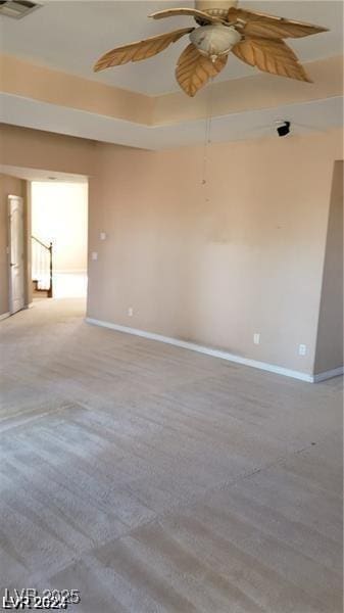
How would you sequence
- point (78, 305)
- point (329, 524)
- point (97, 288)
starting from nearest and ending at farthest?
point (329, 524), point (97, 288), point (78, 305)

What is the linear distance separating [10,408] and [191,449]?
1635 mm

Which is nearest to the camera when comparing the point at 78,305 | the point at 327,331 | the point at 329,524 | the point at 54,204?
the point at 329,524

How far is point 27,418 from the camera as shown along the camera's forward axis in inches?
150

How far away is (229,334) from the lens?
227 inches

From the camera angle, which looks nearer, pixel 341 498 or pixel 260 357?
pixel 341 498

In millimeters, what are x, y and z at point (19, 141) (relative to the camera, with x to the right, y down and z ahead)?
(-1963, -2128, 6129)

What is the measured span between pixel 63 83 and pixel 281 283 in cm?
291

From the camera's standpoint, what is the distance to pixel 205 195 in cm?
584

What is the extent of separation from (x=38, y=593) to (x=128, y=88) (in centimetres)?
410

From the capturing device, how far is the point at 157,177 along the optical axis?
20.9 ft

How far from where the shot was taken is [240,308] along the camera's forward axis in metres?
5.62

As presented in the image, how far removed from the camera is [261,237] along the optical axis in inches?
209

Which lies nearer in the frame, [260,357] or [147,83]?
[147,83]

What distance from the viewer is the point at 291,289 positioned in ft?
16.7

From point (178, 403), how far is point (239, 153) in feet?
9.65

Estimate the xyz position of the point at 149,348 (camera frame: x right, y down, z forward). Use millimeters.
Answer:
(-290, 548, 6141)

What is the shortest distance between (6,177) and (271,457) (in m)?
6.21

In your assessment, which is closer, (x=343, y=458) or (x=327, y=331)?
(x=343, y=458)

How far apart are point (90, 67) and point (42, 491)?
328 centimetres

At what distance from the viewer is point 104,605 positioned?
6.41ft

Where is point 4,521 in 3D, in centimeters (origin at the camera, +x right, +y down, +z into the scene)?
(-87, 112, 247)

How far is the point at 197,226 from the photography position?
19.6ft
